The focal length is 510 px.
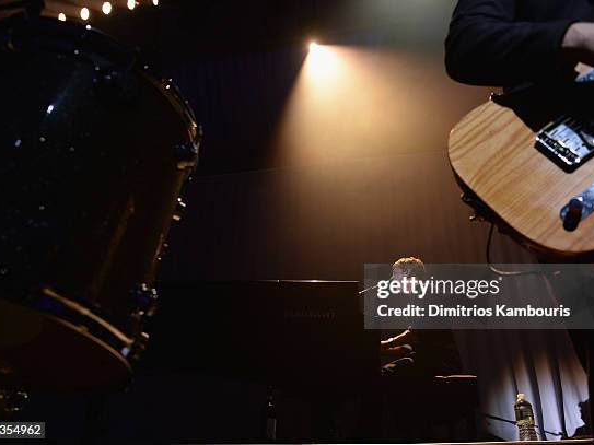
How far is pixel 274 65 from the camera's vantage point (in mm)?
6720

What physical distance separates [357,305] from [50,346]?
2093 mm

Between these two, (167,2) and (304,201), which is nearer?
(167,2)

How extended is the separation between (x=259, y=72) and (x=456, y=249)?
3.65m

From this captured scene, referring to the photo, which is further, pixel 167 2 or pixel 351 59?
pixel 351 59

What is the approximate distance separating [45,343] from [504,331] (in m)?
6.35

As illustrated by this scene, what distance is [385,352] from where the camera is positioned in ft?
14.8

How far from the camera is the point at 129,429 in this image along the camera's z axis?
16.9 feet

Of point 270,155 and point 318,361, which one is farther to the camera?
point 270,155

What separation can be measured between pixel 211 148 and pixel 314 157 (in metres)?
1.59

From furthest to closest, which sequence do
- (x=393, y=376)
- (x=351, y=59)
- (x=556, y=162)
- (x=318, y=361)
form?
(x=351, y=59), (x=393, y=376), (x=318, y=361), (x=556, y=162)

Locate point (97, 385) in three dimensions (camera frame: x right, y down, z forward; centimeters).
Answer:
(-62, 51, 162)

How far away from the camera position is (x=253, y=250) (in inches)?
311

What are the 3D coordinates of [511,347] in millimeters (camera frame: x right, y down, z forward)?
(2743, 1595, 6544)

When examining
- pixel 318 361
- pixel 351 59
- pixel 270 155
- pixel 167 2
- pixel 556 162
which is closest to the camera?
pixel 556 162

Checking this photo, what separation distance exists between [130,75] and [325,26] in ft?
16.5

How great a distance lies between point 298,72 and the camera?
269 inches

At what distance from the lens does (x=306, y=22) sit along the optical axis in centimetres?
602

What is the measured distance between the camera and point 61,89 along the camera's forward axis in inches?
56.1

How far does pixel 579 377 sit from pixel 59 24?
6.65m

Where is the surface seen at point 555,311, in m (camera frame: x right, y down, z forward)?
(0.61, 0.21, 1.20)

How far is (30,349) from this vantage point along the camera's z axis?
1.51 m

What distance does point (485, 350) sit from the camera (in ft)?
21.7
